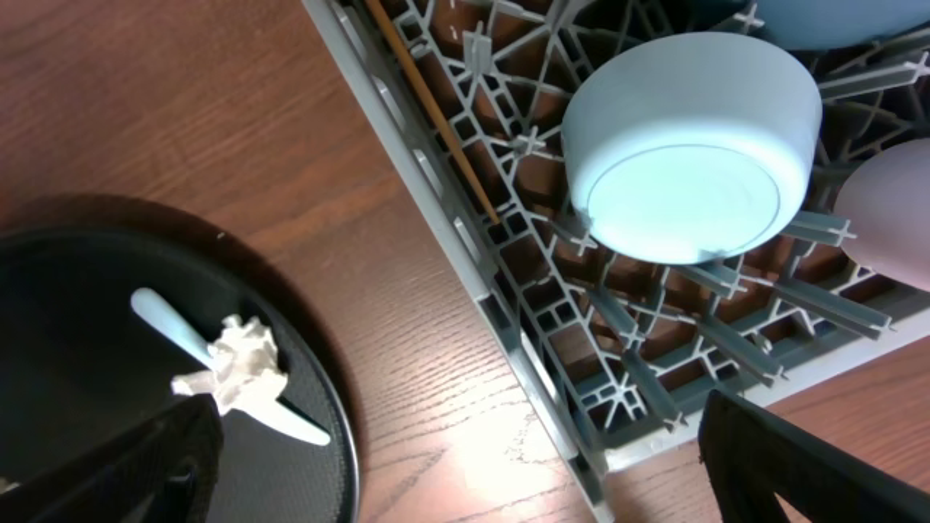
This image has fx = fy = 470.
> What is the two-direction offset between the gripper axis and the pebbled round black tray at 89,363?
left by 28.1 centimeters and down by 14.6 centimeters
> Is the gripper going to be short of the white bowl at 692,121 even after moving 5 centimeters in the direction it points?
yes
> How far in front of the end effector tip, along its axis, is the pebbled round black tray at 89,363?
about 21.3 centimeters
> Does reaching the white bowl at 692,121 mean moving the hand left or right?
right
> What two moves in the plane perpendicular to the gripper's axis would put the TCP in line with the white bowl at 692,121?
right by 9.0 centimeters and up by 4.4 centimeters
